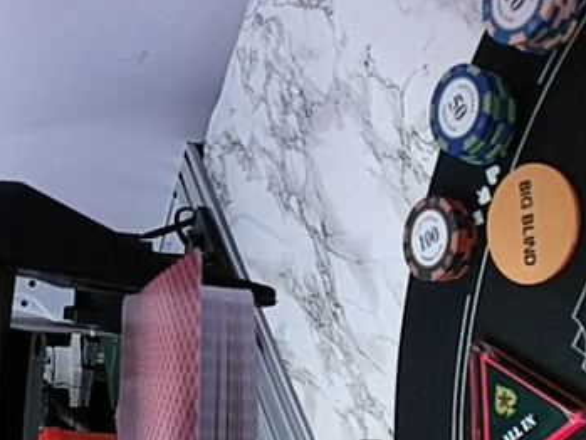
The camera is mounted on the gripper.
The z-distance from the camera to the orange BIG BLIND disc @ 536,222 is 22 centimetres.
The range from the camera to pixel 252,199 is 51 centimetres.
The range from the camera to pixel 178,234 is 62 centimetres.
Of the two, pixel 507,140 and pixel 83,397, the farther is pixel 83,397.
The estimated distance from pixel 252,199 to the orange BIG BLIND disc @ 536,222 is 31 centimetres.
